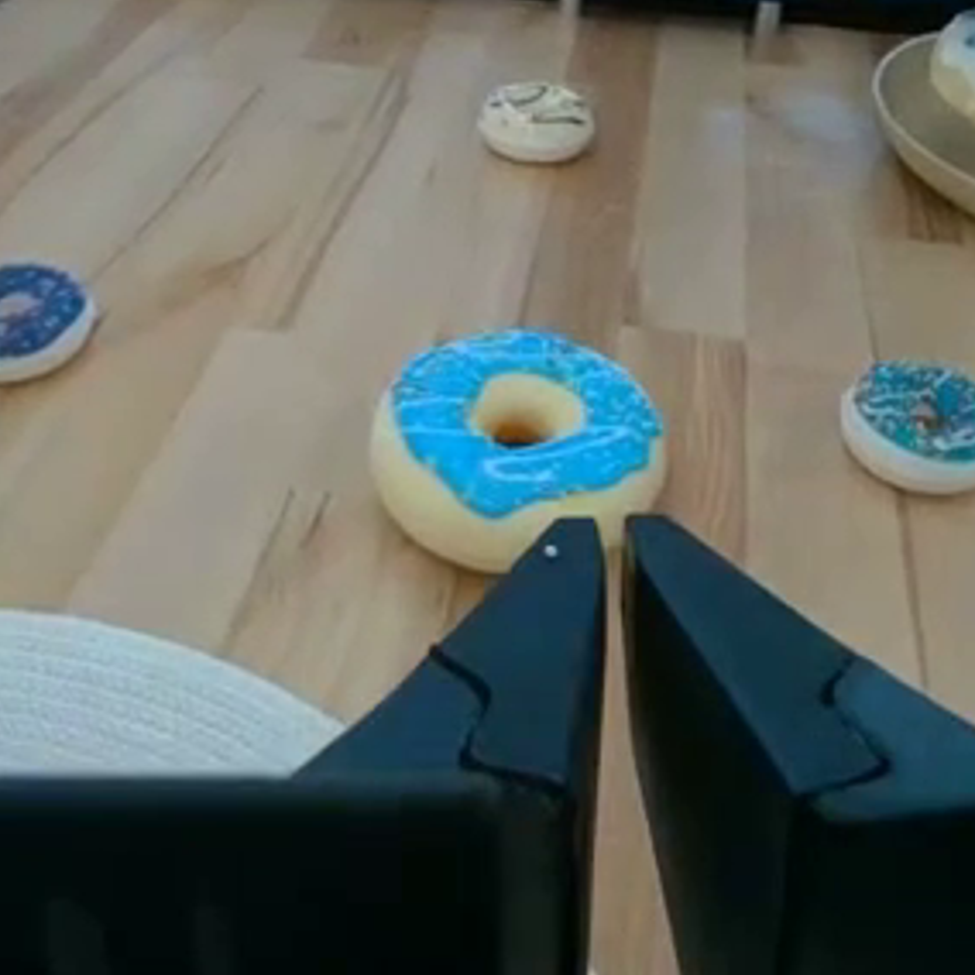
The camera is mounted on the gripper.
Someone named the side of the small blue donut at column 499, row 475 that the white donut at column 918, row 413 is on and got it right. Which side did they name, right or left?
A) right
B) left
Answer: A)
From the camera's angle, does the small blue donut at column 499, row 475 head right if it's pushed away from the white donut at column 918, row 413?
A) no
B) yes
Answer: A)
